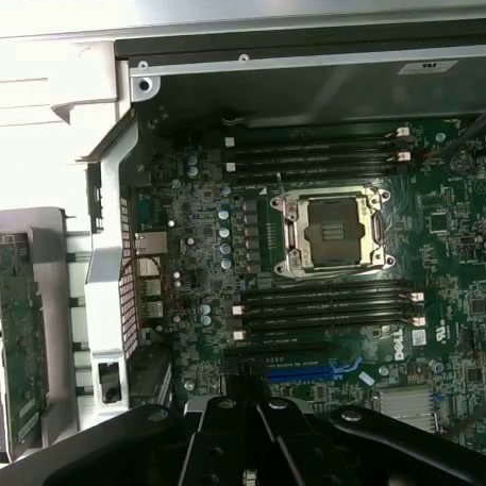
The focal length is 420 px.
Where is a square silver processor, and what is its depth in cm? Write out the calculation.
Position in the image: (332, 224)
Opposite edges: (284, 236), (383, 228)
Size in the image = √((383 - 284)² + (236 - 228)²) = 99 px
Real size ≈ 8.4 cm
Depth = focal length · real size / size in the image = 420 · 8.4 / 99 = 35.6 cm
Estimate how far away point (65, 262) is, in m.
0.37
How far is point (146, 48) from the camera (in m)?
0.20
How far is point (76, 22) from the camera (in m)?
0.37
